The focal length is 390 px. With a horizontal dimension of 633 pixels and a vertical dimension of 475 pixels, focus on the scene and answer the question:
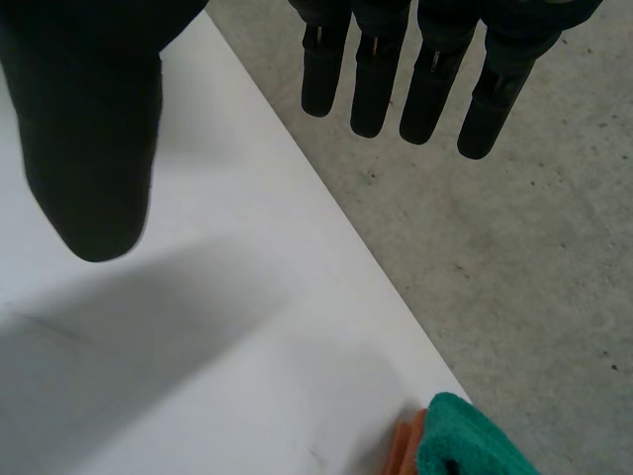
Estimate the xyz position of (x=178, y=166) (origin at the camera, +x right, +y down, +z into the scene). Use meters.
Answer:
(-0.140, -0.070, 0.405)

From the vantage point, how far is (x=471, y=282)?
0.624 meters

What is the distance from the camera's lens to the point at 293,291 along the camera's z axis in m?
0.435

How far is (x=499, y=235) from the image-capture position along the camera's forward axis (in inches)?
23.31

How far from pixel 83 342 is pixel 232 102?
1.414 ft

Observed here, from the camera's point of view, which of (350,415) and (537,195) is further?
(537,195)

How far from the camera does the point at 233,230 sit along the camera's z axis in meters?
0.415

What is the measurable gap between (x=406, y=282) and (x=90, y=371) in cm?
52.4

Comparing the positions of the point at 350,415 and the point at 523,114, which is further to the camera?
the point at 523,114

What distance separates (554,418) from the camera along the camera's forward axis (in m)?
0.612

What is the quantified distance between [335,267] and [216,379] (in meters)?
0.269

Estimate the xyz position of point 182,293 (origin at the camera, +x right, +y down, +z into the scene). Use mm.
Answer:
(-107, 48, 319)

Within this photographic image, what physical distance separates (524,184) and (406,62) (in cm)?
25.4

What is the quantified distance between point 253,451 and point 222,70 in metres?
0.539

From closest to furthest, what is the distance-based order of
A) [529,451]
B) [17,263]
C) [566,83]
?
[17,263] → [566,83] → [529,451]

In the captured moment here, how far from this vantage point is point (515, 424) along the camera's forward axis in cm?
63.9

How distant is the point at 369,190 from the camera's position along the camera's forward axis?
2.182 ft

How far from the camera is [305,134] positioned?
69.2cm

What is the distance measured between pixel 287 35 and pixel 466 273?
501 millimetres

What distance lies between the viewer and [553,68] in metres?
0.516

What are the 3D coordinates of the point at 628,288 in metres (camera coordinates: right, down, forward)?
(0.435, 0.075, 0.532)

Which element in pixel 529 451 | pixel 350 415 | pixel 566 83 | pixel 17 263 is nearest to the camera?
pixel 17 263

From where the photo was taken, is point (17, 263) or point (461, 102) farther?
point (461, 102)
